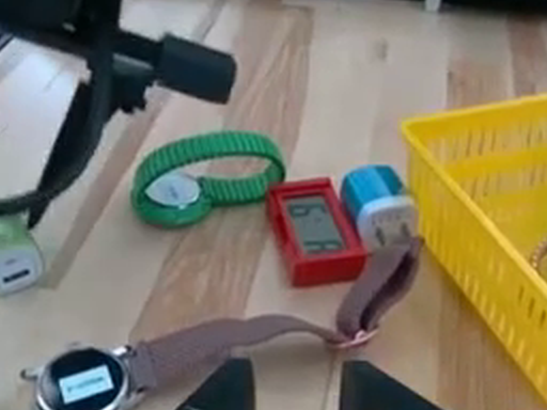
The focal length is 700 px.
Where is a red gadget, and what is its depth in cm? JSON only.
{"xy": [313, 231], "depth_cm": 34.2}
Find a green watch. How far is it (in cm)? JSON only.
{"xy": [176, 195], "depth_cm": 36.2}
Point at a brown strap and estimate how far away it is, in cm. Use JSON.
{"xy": [195, 349], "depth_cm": 28.5}
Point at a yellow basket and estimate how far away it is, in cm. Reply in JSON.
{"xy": [537, 163], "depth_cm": 36.0}
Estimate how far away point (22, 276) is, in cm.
32.4
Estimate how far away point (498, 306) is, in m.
0.29
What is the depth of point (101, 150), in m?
0.41
